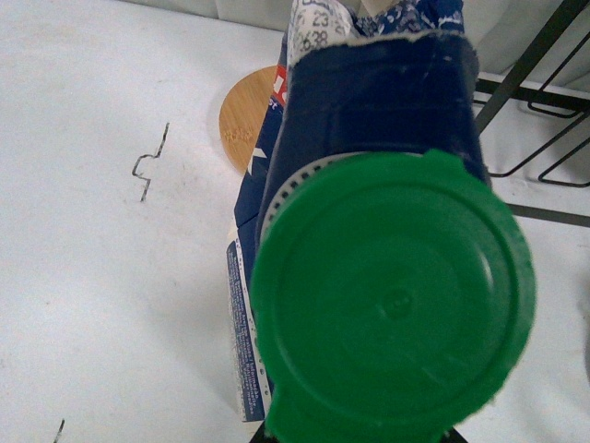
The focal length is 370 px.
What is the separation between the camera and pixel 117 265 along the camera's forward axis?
0.24 meters

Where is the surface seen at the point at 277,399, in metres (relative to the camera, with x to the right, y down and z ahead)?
(-0.003, 0.029, 0.061)

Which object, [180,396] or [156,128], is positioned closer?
[180,396]

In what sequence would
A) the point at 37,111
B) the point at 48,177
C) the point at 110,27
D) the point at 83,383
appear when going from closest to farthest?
the point at 83,383, the point at 48,177, the point at 37,111, the point at 110,27

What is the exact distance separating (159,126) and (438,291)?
283 millimetres

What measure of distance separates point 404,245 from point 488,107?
0.918 ft

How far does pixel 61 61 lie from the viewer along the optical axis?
31.3cm

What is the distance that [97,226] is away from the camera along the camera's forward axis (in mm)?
250

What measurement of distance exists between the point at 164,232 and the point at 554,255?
11.23 inches

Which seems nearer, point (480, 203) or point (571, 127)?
point (480, 203)

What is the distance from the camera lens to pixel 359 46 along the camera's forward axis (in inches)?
2.46

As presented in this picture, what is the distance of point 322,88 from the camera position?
0.06m

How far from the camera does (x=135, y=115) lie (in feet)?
0.97

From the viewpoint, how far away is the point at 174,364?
0.709 feet

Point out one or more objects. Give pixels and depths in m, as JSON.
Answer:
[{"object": "blue gable", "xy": [377, 91], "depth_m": 0.060}, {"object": "green cap", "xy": [393, 304], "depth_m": 0.057}]

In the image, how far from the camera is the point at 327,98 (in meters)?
0.06

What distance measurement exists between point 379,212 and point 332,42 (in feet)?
0.11

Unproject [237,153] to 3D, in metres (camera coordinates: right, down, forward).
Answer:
(-0.042, -0.054, 0.270)
